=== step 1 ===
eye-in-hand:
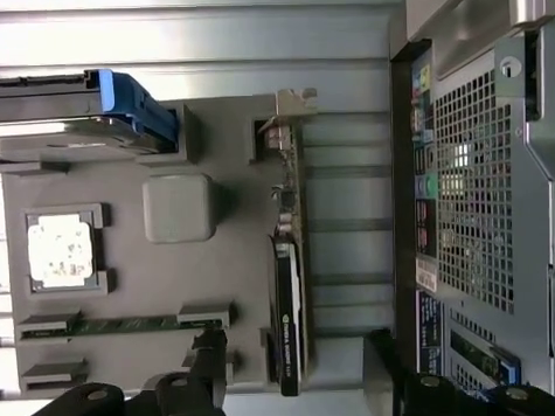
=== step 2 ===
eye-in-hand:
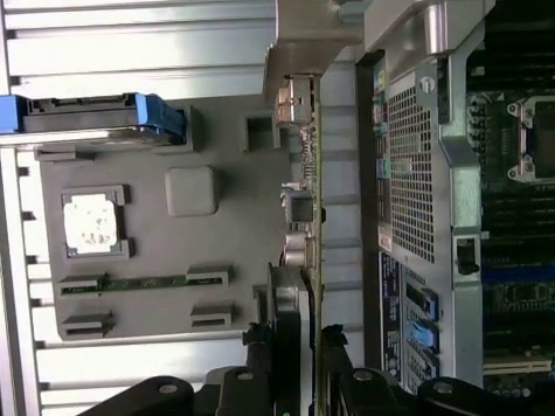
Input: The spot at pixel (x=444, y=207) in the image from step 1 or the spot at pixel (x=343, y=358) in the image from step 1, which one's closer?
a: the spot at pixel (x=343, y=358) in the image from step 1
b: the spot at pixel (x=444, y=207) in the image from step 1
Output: b
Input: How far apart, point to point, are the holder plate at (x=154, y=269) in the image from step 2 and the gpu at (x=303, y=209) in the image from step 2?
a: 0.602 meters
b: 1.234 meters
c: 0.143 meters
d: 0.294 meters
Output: d
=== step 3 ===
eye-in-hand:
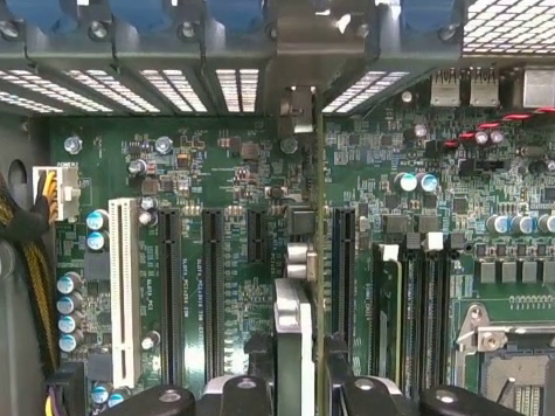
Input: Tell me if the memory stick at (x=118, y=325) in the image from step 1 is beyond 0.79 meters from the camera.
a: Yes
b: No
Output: b
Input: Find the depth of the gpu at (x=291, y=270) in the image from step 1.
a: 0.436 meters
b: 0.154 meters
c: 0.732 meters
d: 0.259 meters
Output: d
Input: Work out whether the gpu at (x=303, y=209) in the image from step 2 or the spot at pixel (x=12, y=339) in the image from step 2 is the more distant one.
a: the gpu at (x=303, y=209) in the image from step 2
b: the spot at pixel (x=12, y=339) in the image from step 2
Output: b
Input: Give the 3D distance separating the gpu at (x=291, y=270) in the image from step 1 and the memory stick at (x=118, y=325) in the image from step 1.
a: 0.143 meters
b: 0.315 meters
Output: a
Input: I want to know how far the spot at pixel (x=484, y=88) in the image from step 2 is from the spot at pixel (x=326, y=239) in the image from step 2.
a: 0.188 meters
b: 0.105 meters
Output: a
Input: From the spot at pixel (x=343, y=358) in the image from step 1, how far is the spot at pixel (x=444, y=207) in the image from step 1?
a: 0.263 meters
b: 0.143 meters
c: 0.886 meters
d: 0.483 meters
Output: b
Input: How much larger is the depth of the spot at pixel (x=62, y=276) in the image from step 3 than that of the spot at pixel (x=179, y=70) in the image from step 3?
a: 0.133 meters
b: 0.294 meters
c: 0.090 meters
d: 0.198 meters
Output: c
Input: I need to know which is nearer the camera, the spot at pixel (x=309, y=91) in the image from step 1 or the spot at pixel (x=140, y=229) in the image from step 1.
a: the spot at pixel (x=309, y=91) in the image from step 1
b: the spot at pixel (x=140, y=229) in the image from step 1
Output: a
